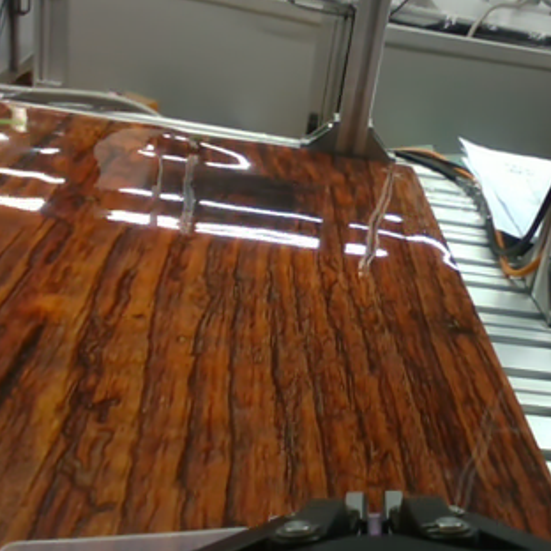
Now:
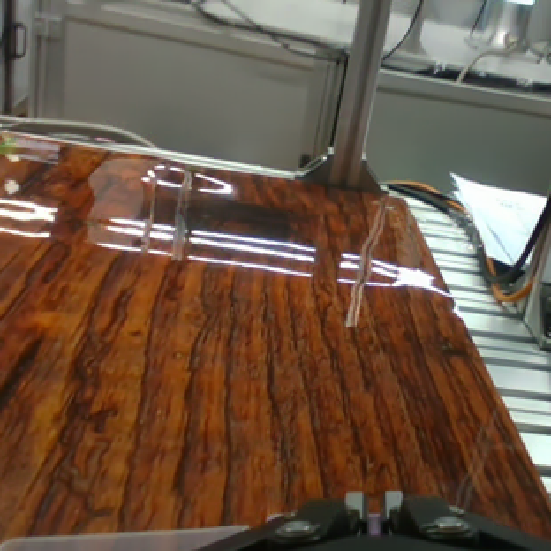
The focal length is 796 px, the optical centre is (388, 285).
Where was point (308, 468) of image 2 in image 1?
[311, 457]
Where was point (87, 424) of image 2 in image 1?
[90, 414]
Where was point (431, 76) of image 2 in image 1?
[441, 31]
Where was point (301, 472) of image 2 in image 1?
[304, 461]
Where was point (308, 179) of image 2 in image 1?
[313, 147]
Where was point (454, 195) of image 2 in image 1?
[463, 161]
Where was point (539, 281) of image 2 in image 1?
[548, 256]
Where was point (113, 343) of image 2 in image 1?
[116, 327]
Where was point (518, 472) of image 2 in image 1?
[523, 457]
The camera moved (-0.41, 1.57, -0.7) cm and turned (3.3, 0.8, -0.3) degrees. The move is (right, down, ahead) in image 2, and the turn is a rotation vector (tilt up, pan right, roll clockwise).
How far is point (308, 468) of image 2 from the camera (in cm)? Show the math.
Match in image 1: (311, 457)
Lens distortion: small
Corrected for the turn = (311, 457) rotated by (-3.3, -0.8, 0.3) degrees = (298, 505)
Shift in y = 505 - 468 = 37 px
Pixels from centre = 505 - 285 = 220 px
Depth = (focal length · move down - pixels from centre · move ahead) / shift = (796 · 1.57 - 220 · (-0.7)) / 37 = (1249.72 - (-154)) / 37 = 1403.72 / 37 = 37.9 cm
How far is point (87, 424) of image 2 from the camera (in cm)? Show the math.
Match in image 1: (90, 414)
Lens distortion: small
Corrected for the turn = (90, 414) rotated by (-3.3, -0.8, 0.3) degrees = (73, 461)
Shift in y = 461 - 424 = 37 px
Pixels from centre = 461 - 285 = 176 px
Depth = (focal length · move down - pixels from centre · move ahead) / shift = (796 · 1.57 - 176 · (-0.7)) / 37 = (1249.72 - (-123.2)) / 37 = 1372.92 / 37 = 37.1 cm
